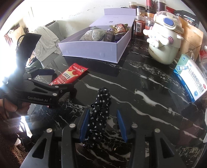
Measured point to point, the open pale lavender box at (93,50) and the chair at (55,29) are 0.921 meters apart.
Measured point to point, the packet at (69,76) and pixel (92,98) are 0.083 meters apart.
Measured point to point, pixel (71,37) and pixel (153,97) are 0.362 meters apart.
Measured point to point, pixel (85,58) and pixel (41,129) are 0.234 meters apart.
Measured point to point, pixel (115,48) and pixel (80,91) are 0.128 meters apart.
The camera sees the packet at (69,76) at a depth of 0.181 meters.
Relative to the camera, the chair at (55,29) sits at a depth of 0.617 meters.
